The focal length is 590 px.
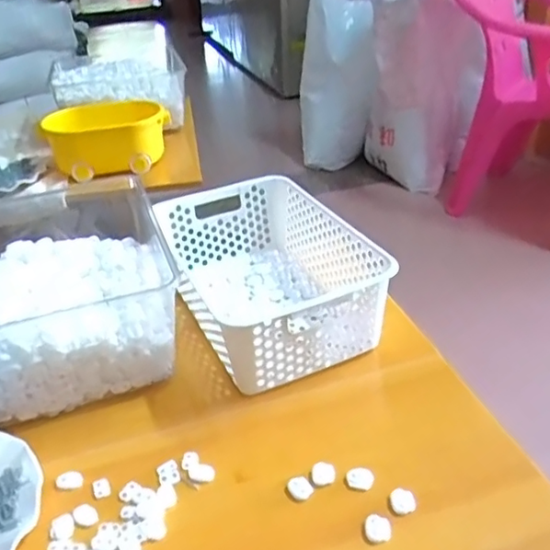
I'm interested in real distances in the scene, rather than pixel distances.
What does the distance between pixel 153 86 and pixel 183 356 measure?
32.53 inches

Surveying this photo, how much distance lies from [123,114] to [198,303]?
546mm

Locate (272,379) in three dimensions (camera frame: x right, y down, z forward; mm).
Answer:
(-2, 110, 616)

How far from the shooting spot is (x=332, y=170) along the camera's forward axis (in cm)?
229.6

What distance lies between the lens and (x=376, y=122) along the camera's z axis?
84.21 inches

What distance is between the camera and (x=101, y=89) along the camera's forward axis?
1.281m

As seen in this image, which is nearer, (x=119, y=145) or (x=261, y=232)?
(x=261, y=232)

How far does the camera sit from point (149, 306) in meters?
0.636

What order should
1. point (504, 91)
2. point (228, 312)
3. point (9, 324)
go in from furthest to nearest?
1. point (504, 91)
2. point (228, 312)
3. point (9, 324)

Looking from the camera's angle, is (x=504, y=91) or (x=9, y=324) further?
(x=504, y=91)

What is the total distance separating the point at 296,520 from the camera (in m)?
0.501

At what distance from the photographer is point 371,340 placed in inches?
25.87

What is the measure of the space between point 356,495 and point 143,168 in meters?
0.813

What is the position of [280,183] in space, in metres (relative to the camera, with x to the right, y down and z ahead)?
(0.007, -0.129, 0.827)

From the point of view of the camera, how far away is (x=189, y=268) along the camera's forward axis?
32.26 inches

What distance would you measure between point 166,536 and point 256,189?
481 mm

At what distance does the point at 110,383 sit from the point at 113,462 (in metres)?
0.084

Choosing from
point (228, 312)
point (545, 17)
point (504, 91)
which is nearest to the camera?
point (228, 312)

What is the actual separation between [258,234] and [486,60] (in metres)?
1.340

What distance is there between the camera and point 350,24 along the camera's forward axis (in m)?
2.058

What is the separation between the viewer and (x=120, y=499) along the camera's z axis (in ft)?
1.739

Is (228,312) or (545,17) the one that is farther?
(545,17)

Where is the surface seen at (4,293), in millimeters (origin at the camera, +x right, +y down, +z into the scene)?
(-290, 20, 628)
